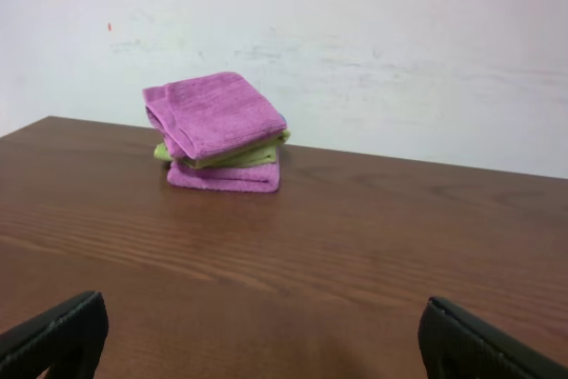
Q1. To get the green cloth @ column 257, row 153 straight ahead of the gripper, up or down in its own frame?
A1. down

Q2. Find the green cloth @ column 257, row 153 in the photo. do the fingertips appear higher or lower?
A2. lower

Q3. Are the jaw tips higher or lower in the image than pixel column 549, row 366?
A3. higher

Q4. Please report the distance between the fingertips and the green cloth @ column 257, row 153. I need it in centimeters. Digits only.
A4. 40.3

